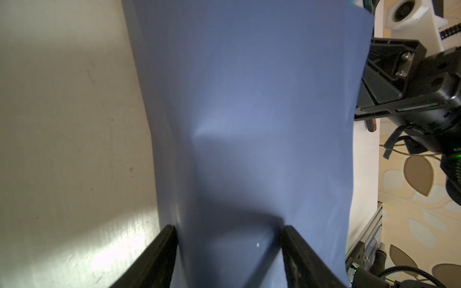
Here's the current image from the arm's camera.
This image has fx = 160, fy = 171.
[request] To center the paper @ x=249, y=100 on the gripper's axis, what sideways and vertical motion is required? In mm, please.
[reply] right by 9 / up by 73
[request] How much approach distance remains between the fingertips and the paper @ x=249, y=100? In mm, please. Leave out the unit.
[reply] 6
